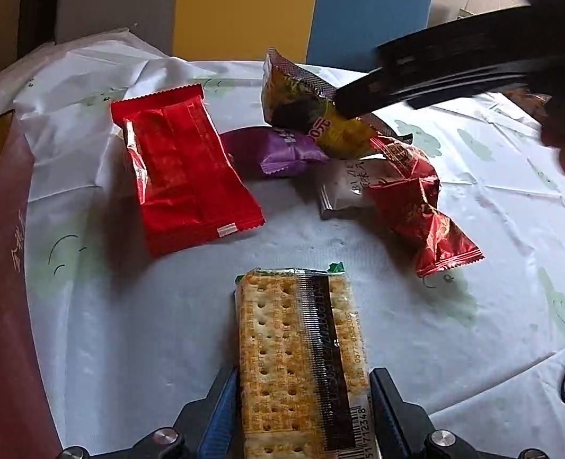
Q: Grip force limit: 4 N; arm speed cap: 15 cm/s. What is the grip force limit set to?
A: 4 N
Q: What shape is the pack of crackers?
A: The pack of crackers is a long rectangle.
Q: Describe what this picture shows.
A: A gripper is at a pack of crackers on a white patterned cloth, with red, purple, white and yellow snack packets lying behind it and a dark object reaching in from the upper right.
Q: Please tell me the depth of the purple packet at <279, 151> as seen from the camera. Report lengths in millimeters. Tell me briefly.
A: Around 183 millimetres.
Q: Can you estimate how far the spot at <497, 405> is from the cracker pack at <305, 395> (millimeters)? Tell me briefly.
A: My estimate is 105 millimetres.
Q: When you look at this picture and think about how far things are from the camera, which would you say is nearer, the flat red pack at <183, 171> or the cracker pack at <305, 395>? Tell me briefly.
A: Going with the cracker pack.
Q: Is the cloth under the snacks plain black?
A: No, the cloth is white with pale green patterns on it.
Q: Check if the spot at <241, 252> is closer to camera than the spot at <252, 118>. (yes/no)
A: yes
